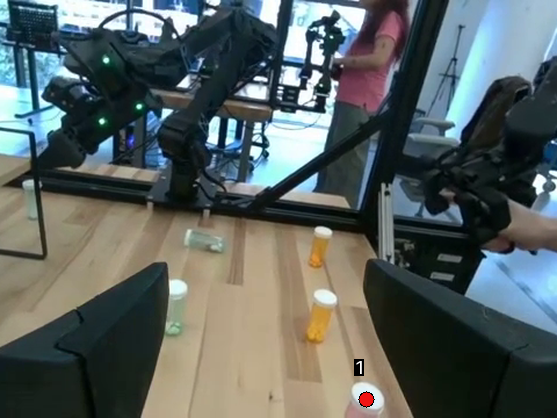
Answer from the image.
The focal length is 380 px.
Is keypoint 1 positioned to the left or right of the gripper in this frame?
To center on keypoint 1, the arm must translate right.
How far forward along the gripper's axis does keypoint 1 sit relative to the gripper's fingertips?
The forward distance from the fingertips along the gripper's pointing direction to keypoint 1 is 0.142 m.
